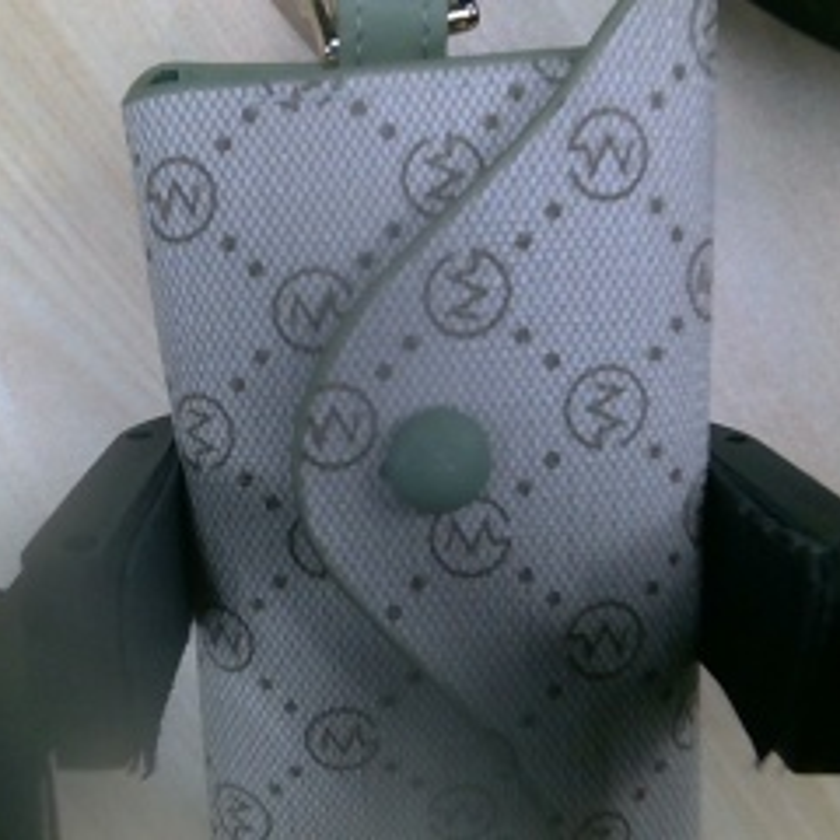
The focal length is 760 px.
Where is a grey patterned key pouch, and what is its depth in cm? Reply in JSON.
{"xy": [428, 218], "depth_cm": 7.2}
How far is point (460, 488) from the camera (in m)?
0.074
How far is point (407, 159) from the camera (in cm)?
7.0
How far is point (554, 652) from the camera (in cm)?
7.9
